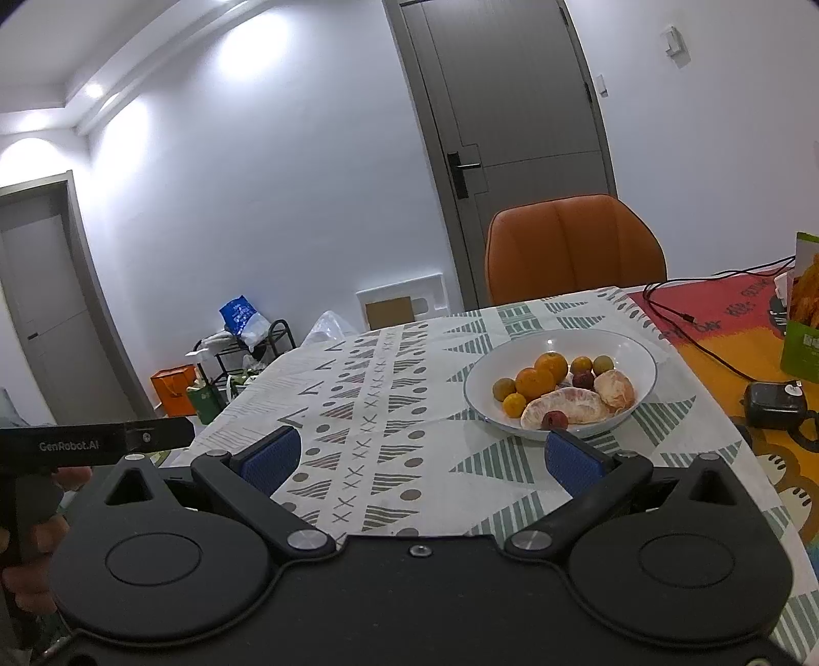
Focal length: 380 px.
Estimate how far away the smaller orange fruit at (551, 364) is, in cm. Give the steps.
Physical span ≈ 3.7 cm
Edges: (540, 356), (567, 375)
Span in pixels = sqrt((567 - 540)^2 + (375 - 356)^2) = 33 px
Distance from the camera = focal length * physical span / span in pixels = 380 * 3.7 / 33 = 42.6 cm
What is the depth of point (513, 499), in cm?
28.6
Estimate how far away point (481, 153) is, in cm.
166.3
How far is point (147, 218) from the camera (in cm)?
195.3
